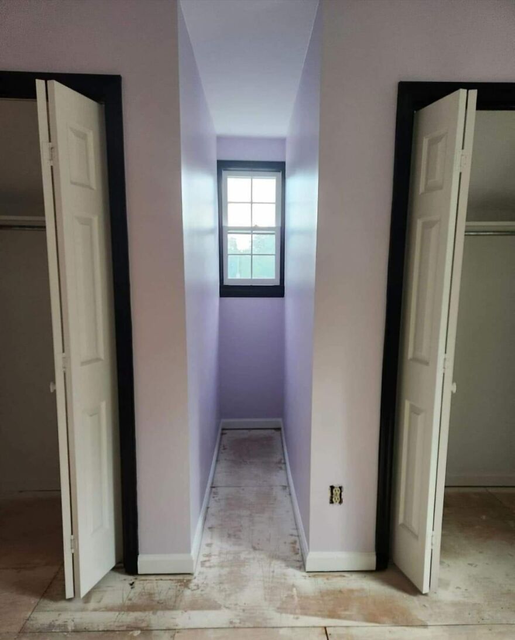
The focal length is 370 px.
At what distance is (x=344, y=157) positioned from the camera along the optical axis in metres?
1.65

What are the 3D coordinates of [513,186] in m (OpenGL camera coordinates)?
(1.59, 0.83, -2.26)

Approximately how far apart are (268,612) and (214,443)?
1.50 metres

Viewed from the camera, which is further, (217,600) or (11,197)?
(11,197)

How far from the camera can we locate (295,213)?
2.59 meters

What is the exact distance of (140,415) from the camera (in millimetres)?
1768

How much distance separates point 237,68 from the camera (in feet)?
7.10

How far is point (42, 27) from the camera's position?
1.55 m

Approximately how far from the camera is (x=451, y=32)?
5.23 ft

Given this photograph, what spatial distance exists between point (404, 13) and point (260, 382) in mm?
2910

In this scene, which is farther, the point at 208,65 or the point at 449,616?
the point at 208,65

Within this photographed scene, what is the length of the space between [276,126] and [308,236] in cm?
163

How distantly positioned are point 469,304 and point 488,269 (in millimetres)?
263

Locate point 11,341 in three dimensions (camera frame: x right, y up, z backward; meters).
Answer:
(-1.64, -0.14, -2.45)

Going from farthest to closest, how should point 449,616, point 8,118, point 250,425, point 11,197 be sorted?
point 250,425, point 11,197, point 8,118, point 449,616

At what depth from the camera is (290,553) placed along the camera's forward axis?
198cm

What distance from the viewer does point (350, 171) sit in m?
1.66

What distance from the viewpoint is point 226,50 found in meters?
1.98

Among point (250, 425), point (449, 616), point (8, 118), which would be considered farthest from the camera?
point (250, 425)

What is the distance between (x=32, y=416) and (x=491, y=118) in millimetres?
3349

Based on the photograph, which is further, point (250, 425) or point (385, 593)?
point (250, 425)

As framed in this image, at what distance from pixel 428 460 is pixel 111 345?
1.55 m

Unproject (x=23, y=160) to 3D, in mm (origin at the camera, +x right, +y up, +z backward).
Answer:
(-1340, 910, -2088)
